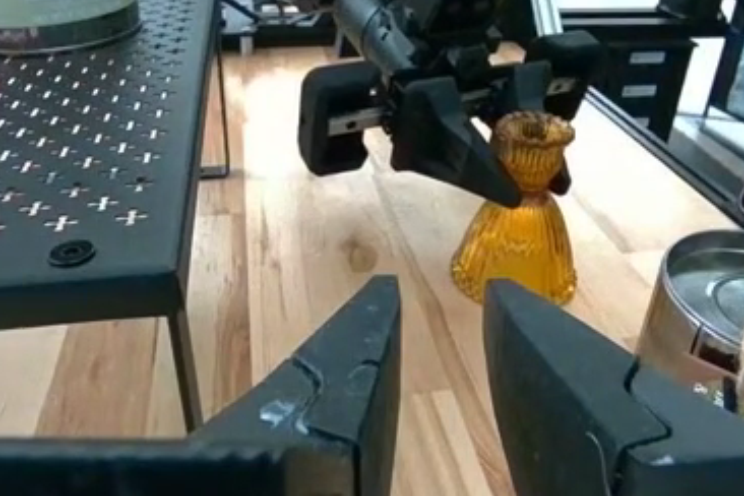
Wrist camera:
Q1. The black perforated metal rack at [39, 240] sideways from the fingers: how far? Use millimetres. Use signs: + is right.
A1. -90

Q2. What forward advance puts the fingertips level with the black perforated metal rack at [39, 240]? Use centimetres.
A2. 4.3

